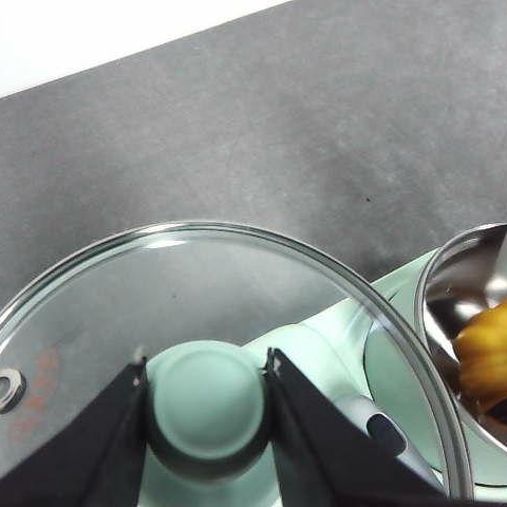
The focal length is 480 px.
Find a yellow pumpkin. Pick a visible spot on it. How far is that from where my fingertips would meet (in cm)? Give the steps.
Where the fingertips would meet: pixel (211, 369), depth: about 12.3 cm
Yellow pumpkin: pixel (496, 345), depth: about 29.9 cm
Forward = object depth - fingertip depth = 29.9 - 12.3 = 17.6 cm
Right of the fingertips: about 17.8 cm
Down from the fingertips: about 2.7 cm
Distance = sqrt(forward^2 + right^2 + down^2) = sqrt(17.6^2 + 17.8^2 + 2.7^2) = 25.2 cm
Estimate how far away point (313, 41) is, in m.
0.592
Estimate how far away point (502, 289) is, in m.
0.314
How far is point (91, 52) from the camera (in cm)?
52.7
